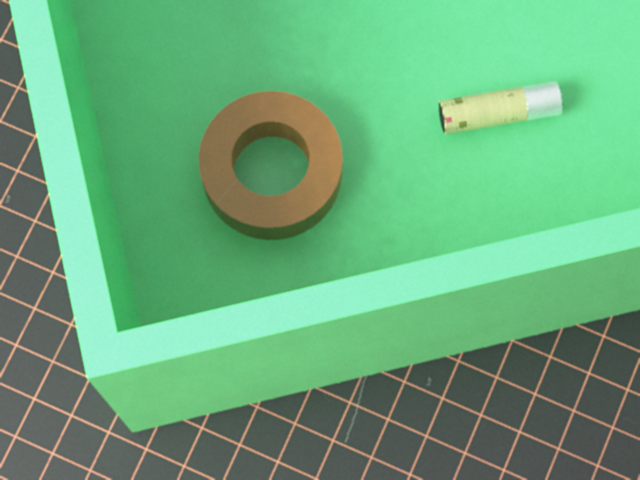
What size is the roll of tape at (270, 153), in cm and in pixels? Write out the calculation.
True size: about 6.1 cm
Opposite edges: (270, 91), (270, 239)
Apparent size = 239 - 91 = 148 px
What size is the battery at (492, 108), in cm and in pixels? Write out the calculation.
True size: about 5.2 cm
Opposite edges: (440, 117), (562, 97)
Apparent size = sqrt((562 - 440)^2 + (117 - 97)^2) = 124 px
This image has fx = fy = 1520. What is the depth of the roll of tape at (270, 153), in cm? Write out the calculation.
Distance = focal length * true size / apparent size = 1520 * 6.1 / 148 = 62.6 cm
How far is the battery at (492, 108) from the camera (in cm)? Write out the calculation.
Distance = focal length * true size / apparent size = 1520 * 5.2 / 124 = 63.7 cm
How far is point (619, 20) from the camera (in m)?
0.655
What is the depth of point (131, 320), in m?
0.576
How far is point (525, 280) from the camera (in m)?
0.515
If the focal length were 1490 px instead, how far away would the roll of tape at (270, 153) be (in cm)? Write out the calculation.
Distance = focal length * true size / apparent size = 1490 * 6.1 / 148 = 61.4 cm
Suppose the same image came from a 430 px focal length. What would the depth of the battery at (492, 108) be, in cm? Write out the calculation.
Distance = focal length * true size / apparent size = 430 * 5.2 / 124 = 18.0 cm
